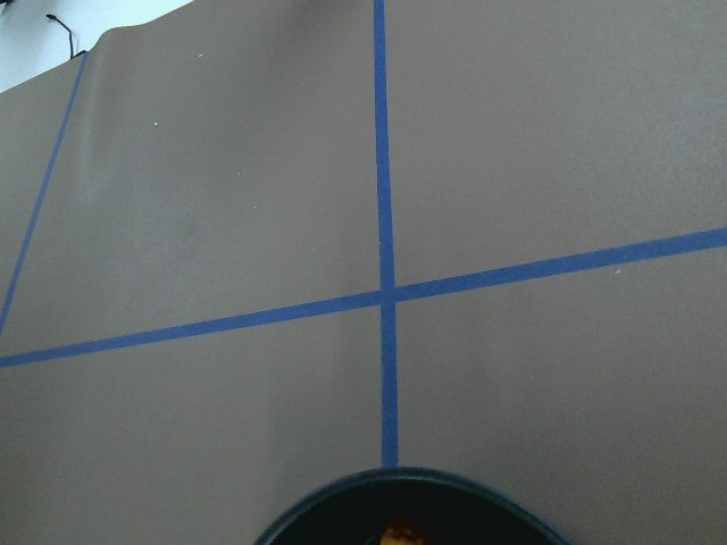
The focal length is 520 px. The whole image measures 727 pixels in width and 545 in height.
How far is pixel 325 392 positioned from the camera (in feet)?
1.082

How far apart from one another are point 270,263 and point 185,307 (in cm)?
7.9

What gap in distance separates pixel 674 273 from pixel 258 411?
25.8 centimetres

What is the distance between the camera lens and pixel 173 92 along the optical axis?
1.733ft

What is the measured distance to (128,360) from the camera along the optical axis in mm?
411

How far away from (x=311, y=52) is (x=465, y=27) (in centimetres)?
13.8

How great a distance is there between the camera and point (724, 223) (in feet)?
0.889

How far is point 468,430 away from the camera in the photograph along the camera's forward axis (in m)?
0.285

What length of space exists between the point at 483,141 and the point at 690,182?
12.4 cm

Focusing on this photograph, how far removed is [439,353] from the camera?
1.013 ft

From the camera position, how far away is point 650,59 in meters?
0.323

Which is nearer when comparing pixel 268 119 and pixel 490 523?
pixel 490 523

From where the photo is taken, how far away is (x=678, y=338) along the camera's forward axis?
26.0 centimetres

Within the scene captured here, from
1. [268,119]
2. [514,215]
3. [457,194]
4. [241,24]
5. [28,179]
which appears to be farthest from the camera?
[28,179]

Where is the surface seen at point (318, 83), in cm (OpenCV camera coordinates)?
(-3.8, -15.8, 44.1)

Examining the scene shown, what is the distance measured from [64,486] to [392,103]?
0.378 m

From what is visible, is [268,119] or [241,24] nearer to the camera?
[268,119]

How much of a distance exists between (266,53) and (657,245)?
14.70 inches

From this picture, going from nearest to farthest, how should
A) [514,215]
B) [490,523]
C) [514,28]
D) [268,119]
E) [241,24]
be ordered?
1. [490,523]
2. [514,215]
3. [514,28]
4. [268,119]
5. [241,24]

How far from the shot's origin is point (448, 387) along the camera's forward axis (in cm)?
29.9

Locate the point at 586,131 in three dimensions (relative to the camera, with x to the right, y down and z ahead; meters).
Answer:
(0.138, -0.086, 0.323)

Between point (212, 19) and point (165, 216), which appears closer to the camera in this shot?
point (165, 216)

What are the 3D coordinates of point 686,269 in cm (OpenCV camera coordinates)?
(16.7, 0.0, 27.0)
